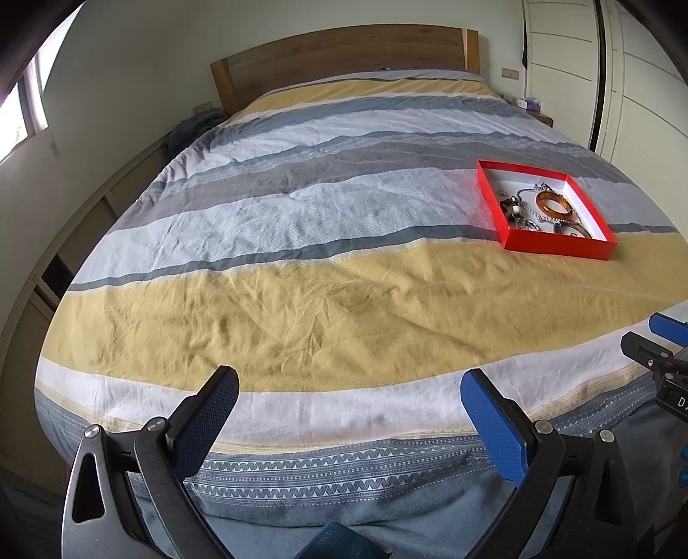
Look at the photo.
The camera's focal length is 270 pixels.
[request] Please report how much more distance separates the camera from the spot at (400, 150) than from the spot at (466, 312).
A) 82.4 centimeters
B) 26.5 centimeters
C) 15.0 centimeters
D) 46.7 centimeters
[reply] B
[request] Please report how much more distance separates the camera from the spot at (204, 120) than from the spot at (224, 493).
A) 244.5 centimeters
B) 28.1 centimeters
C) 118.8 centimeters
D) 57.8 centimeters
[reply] C
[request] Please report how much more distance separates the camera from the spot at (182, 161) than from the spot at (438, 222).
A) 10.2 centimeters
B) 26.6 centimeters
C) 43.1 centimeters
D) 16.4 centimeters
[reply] C
